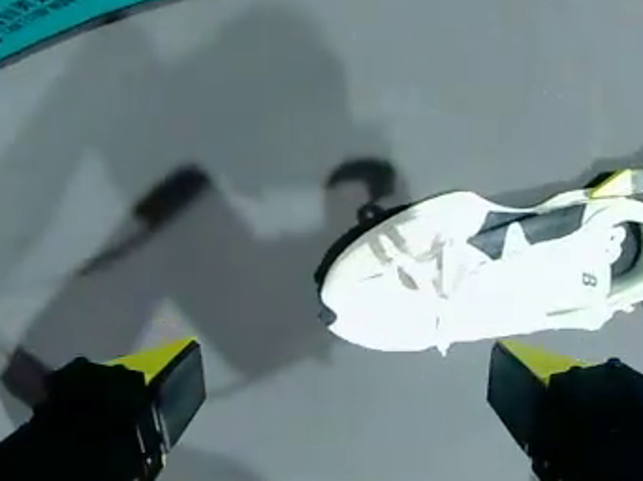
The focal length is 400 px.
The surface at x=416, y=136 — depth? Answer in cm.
About 30.3 cm
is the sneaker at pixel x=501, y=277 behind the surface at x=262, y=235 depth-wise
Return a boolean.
False
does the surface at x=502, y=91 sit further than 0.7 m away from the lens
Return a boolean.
False
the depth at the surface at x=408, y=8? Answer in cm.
About 28.2 cm
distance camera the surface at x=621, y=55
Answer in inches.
About 10.6 in
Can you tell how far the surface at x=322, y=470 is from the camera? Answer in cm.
About 37.5 cm
